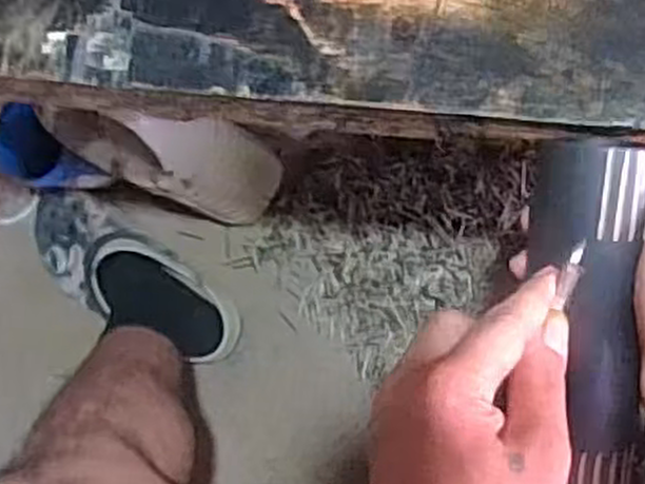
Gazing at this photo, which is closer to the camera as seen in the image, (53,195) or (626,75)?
(626,75)

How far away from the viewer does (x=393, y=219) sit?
0.909 m

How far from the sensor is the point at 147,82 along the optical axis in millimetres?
446

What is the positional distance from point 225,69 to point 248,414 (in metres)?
0.592

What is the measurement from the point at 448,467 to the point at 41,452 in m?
0.370

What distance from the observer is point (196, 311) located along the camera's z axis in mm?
930

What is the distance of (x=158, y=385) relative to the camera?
2.376ft

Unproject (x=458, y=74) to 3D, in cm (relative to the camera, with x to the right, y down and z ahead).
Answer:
(6.5, -7.8, 39.4)

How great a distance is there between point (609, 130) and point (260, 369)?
2.111ft

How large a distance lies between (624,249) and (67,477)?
377 mm

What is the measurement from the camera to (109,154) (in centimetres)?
82.0

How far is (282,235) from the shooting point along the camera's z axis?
0.967 metres

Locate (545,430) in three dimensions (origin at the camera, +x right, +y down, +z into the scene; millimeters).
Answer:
(83, 70, 296)

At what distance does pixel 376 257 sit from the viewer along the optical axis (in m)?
0.916

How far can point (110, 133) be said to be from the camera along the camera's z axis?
2.623 feet

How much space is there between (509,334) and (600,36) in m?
0.156

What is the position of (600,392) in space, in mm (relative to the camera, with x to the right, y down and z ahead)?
(124, 67, 353)

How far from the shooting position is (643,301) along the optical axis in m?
0.338

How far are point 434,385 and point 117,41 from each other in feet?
0.845
